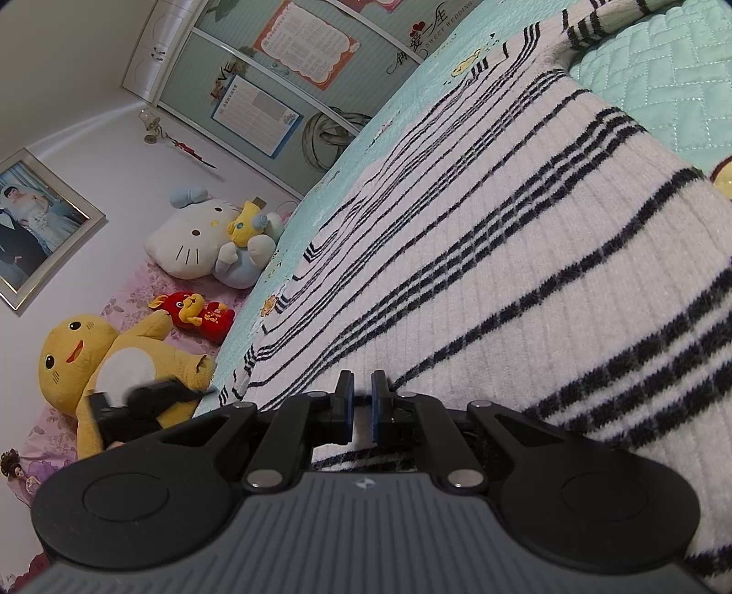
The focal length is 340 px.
closer one? the point at x=596, y=399 / the point at x=348, y=30 the point at x=596, y=399
How far is it from the point at x=146, y=96 over to the point at x=596, y=399 (m)? 3.17 m
how much further back is the point at x=308, y=164 compared to the point at x=277, y=93
Measure in m. 0.36 m
I need the actual distance from the point at x=308, y=164 to the point at x=277, y=93, not the on-screen one. Measure in m. 0.60 m
